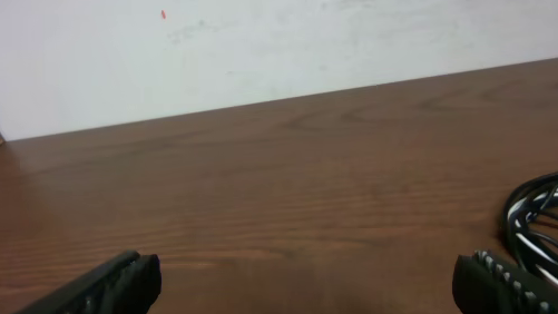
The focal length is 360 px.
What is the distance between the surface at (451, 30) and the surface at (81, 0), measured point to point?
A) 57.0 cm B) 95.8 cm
A
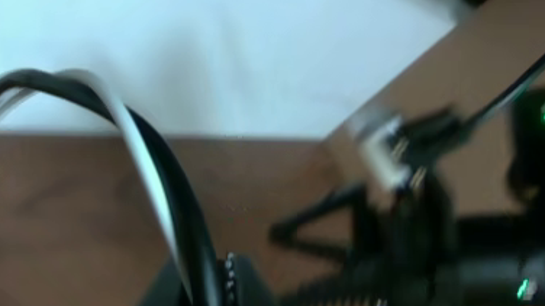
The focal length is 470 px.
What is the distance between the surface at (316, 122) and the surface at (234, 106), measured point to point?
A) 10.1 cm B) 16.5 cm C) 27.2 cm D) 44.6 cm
C
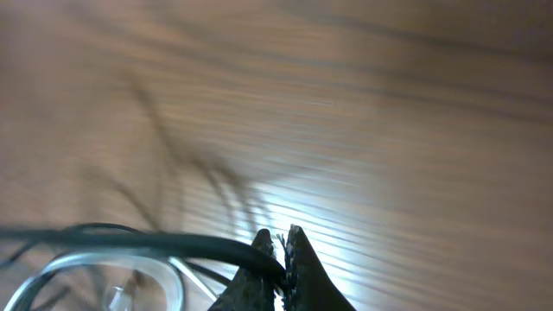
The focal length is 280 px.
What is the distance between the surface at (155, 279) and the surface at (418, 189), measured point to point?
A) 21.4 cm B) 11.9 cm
A
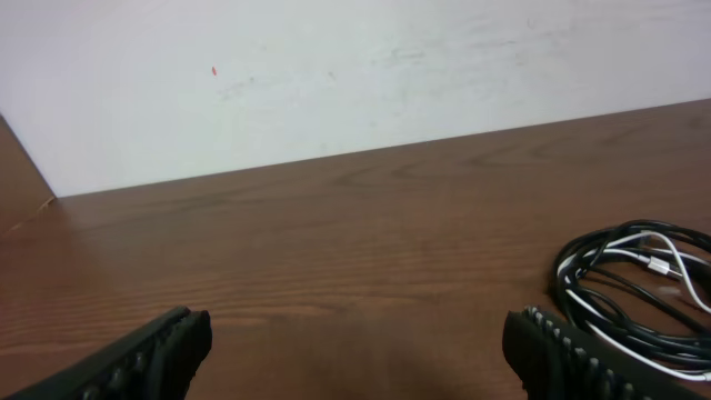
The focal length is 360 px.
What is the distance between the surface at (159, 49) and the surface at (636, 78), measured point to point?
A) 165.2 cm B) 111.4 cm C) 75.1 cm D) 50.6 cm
C
